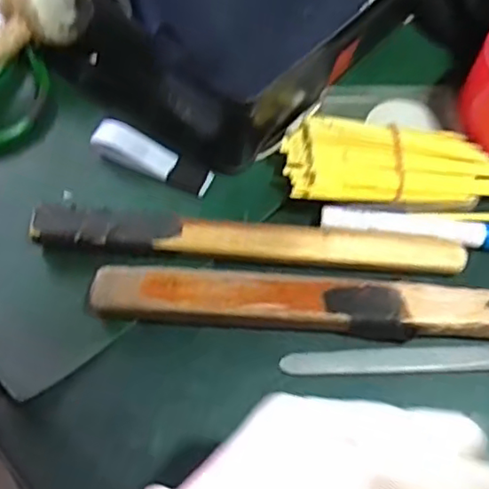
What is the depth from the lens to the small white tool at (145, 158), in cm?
40.3
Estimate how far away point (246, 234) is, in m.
0.36
